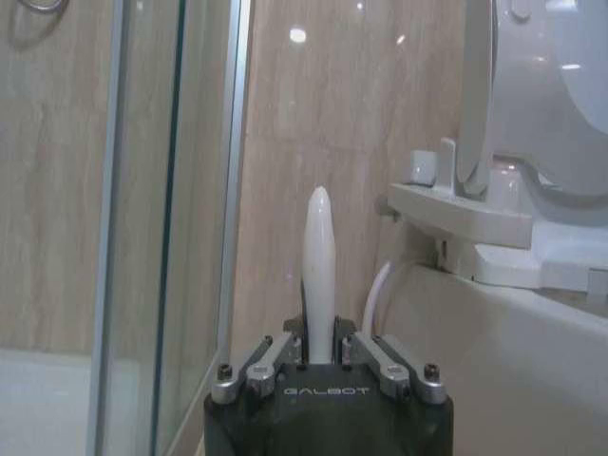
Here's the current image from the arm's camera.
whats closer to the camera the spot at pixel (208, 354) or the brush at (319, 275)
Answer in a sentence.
Between the spot at pixel (208, 354) and the brush at (319, 275), the one more in the foreground is the brush at (319, 275).

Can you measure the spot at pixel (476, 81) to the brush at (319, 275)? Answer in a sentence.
As the crow flies, the spot at pixel (476, 81) to the brush at (319, 275) is 432 millimetres.

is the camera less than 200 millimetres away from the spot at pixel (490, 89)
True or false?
False

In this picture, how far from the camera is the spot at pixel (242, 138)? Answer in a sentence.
In this image, the depth of the spot at pixel (242, 138) is roughly 777 millimetres.

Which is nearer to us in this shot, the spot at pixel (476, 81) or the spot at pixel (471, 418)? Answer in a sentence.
Of the spot at pixel (471, 418) and the spot at pixel (476, 81), the one nearer the lens is the spot at pixel (471, 418).

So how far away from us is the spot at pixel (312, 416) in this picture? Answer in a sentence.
From the viewpoint of this photo, the spot at pixel (312, 416) is 116 millimetres away.

